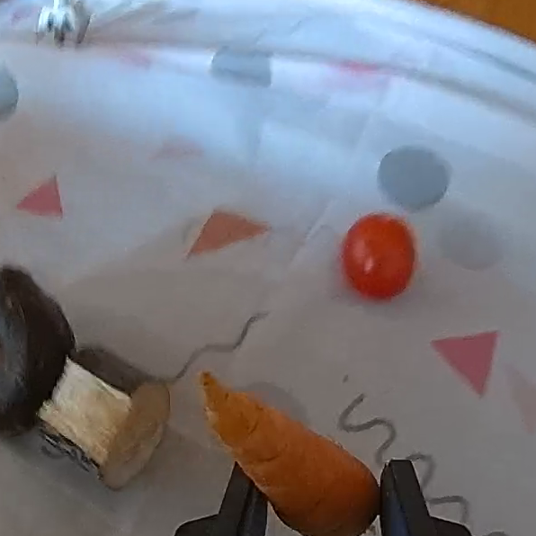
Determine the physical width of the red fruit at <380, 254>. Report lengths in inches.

Around 1.0 in across.

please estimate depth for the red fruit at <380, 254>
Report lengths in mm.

The red fruit at <380, 254> sits about 186 mm away.

